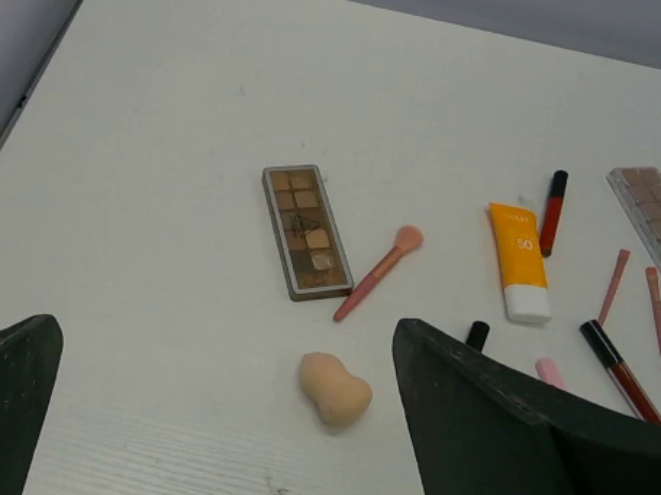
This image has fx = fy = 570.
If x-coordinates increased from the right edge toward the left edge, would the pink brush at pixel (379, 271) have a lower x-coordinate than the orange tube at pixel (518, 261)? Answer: no
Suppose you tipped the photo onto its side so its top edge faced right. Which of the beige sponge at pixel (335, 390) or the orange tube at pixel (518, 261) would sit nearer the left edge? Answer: the beige sponge
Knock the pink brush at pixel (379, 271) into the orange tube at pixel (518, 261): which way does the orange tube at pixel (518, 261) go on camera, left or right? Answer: right
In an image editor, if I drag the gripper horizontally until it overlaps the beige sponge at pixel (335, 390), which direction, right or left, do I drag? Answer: right
